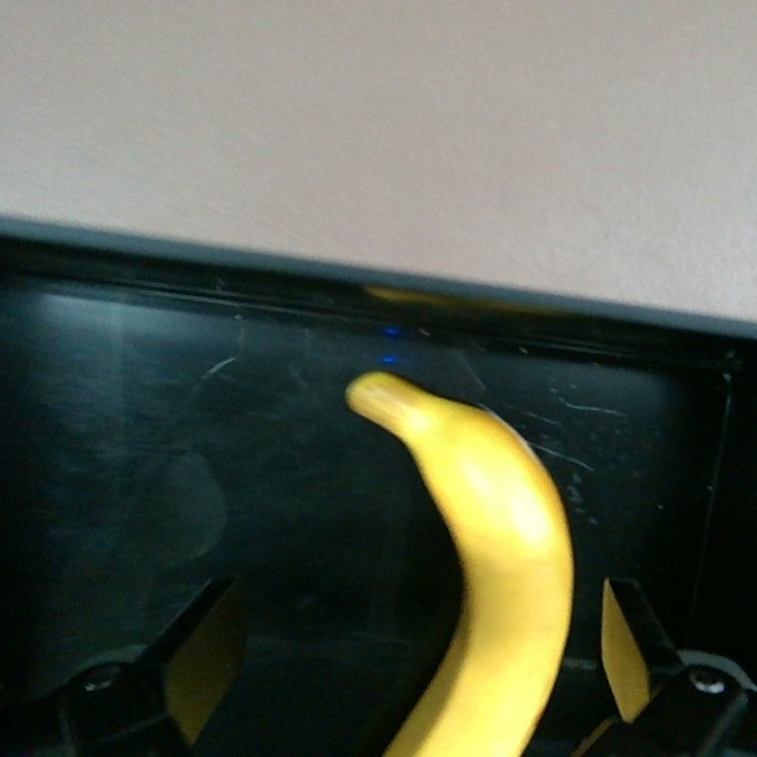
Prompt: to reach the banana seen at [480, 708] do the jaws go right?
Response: yep

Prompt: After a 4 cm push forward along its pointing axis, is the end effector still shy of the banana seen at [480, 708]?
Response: nope

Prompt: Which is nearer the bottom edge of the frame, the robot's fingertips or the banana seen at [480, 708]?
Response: the banana seen at [480, 708]

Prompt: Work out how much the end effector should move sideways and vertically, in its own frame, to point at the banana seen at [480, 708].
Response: 1.6 cm to the right, 4.5 cm down

